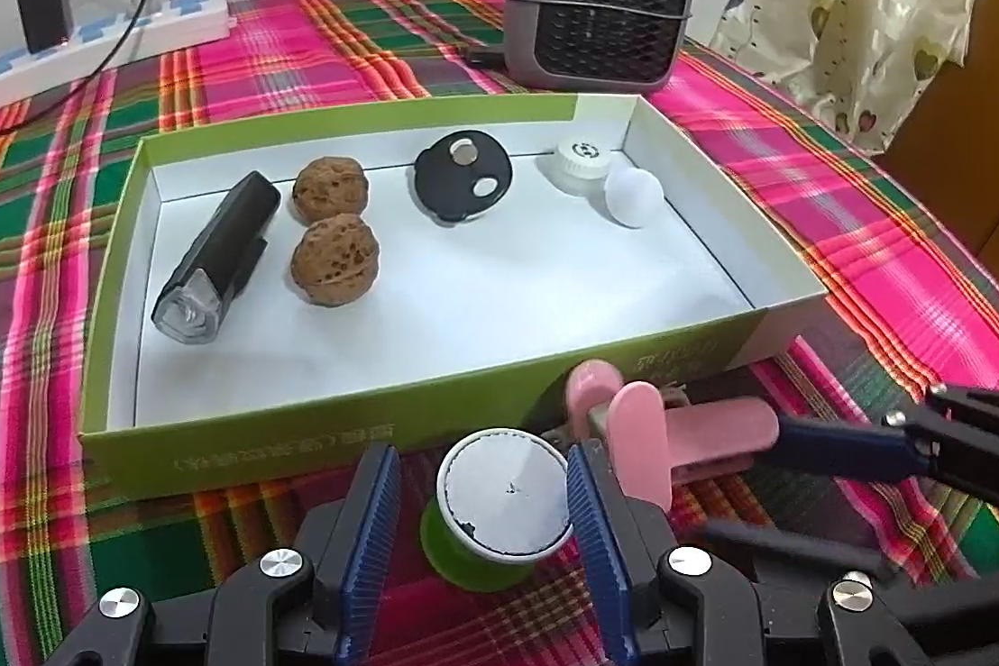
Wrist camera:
Query: Which way would a fan aimed from the black flashlight at [217, 266] at the black round gadget at [465, 171] push the air, left or right as seen by the camera?
Result: right
Query: If a cursor that belongs on the power strip at [96, 54] sat on the white ball at [634, 198] instead, which way would it be off, right or left?
Result: right
Query: If the camera were level and pointing due south, would the power strip at [96, 54] be toward the west or east?
Result: east
Query: Leaving out the nearer of the black flashlight at [217, 266] and the white cap at [580, 164] to the camera, is the white cap at [580, 164] the one left?
Result: yes
Query: If a scanner swept across the photo starting from its right edge, which would it reach first, the black round gadget at [465, 171] or the white ball at [634, 198]?
Result: the white ball
